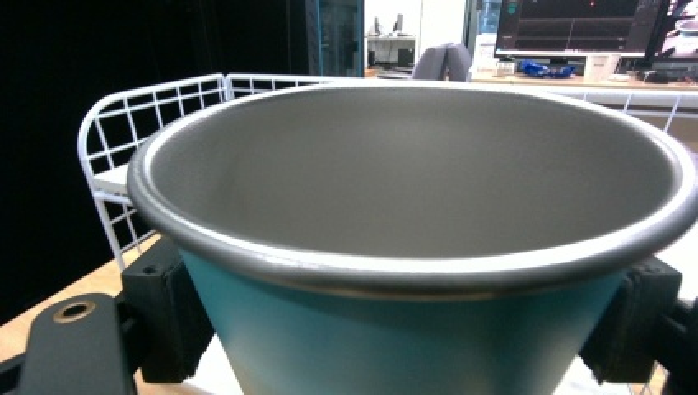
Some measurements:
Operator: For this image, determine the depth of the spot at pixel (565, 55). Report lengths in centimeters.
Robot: The camera is 160.7 centimeters from the spot at pixel (565, 55).
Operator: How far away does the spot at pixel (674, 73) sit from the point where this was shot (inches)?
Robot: About 53.8 inches.
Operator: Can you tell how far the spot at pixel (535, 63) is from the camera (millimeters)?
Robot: 1506 millimeters from the camera.
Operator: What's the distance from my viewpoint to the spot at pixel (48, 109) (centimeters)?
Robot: It's 101.2 centimeters away.
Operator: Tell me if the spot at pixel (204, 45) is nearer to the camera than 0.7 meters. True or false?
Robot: False.
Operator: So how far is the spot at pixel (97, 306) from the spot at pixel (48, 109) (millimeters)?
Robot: About 1273 millimeters, straight-line.
